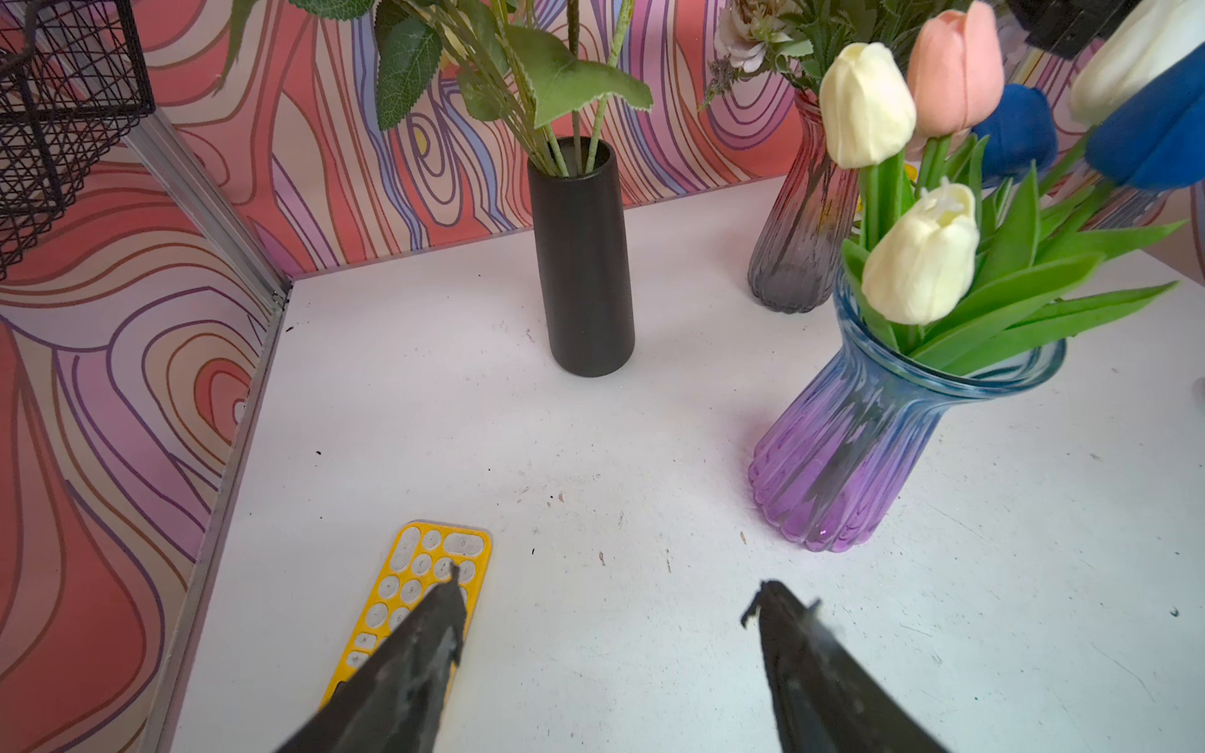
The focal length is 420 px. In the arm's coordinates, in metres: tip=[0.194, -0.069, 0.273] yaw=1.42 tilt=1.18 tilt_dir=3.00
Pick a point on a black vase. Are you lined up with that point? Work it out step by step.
Black vase: at (579, 202)
Where the gripper would land if it went straight down: (612, 709)
Gap right in the image ≈ -0.020 m
Gap up in the image ≈ 0.279 m
Image right, in the arm's axes = (cos(yaw), sin(yaw)) = (cos(1.42), sin(1.42)) = (0.150, 0.989)
Image up, in the arm's axes = (-sin(yaw), cos(yaw)) = (-0.989, 0.150)
Move = gap right · image right + gap up · image up = -0.020 · (0.150, 0.989) + 0.279 · (-0.989, 0.150) = (-0.279, 0.022) m
Target = tip + move = (0.194, -0.069) + (-0.279, 0.022) = (-0.085, -0.047) m
Distance to move = √((-0.279)² + 0.022²) = 0.280 m
Lined up (within 0.02 m)? 0.280 ≥ 0.02, so no
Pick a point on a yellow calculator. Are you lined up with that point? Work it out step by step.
Yellow calculator: at (433, 547)
Where the gripper would land if it went straight down: (612, 709)
Gap right in the image ≈ -0.152 m
Gap up in the image ≈ 0.104 m
Image right, in the arm's axes = (cos(yaw), sin(yaw)) = (cos(1.42), sin(1.42)) = (0.150, 0.989)
Image up, in the arm's axes = (-sin(yaw), cos(yaw)) = (-0.989, 0.150)
Move = gap right · image right + gap up · image up = -0.152 · (0.150, 0.989) + 0.104 · (-0.989, 0.150) = (-0.126, -0.135) m
Target = tip + move = (0.194, -0.069) + (-0.126, -0.135) = (0.068, -0.204) m
Distance to move = √((-0.126)² + (-0.135)²) = 0.185 m
Lined up (within 0.02 m)? 0.185 ≥ 0.02, so no
